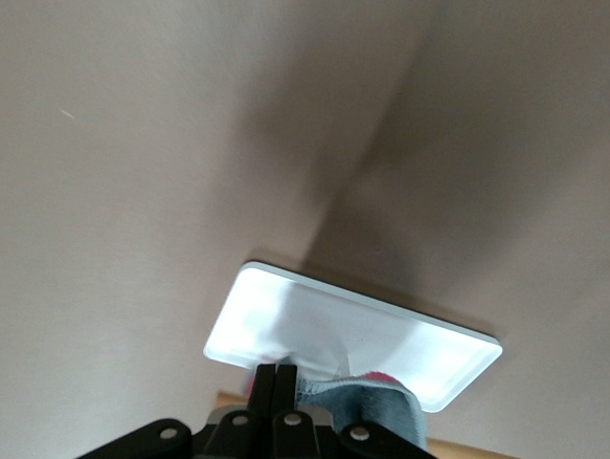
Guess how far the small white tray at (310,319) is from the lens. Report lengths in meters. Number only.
0.325
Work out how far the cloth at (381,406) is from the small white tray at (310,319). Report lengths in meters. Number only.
0.136
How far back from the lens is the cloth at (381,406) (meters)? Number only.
0.194
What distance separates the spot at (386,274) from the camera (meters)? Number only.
0.308
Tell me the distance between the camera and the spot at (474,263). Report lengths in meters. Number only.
0.307
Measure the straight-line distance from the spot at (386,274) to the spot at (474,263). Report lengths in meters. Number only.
0.067
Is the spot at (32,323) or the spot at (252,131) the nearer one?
spot at (252,131)
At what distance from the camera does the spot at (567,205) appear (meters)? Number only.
0.282
